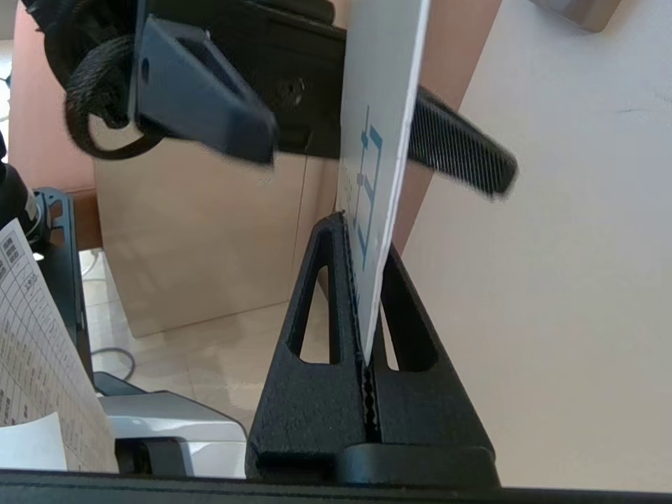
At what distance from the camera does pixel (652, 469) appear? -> 39.1 cm
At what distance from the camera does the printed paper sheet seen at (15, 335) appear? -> 27.8 cm
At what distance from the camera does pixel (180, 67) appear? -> 13.6 cm
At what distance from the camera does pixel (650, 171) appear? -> 33.6 cm
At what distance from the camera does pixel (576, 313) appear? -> 42.2 cm
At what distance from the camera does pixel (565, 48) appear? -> 37.1 cm
